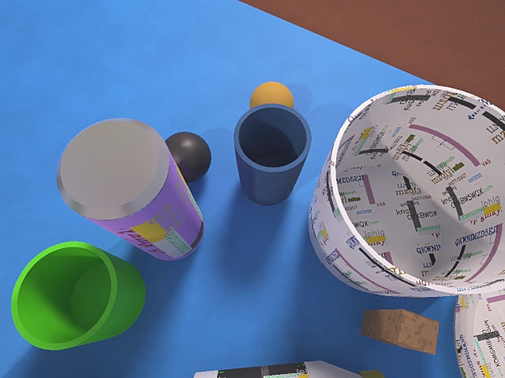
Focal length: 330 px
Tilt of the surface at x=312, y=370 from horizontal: 60 degrees
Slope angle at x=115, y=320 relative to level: 89 degrees
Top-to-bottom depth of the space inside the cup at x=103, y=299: 60 millimetres
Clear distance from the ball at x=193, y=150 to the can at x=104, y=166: 10 millimetres
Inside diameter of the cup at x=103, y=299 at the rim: 56 millimetres
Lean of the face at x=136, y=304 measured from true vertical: 1 degree
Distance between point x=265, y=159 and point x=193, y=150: 68 millimetres
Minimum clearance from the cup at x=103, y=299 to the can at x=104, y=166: 14 millimetres
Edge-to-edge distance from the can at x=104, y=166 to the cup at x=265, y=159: 39 millimetres
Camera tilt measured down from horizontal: 70 degrees
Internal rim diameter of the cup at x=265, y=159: 45 millimetres
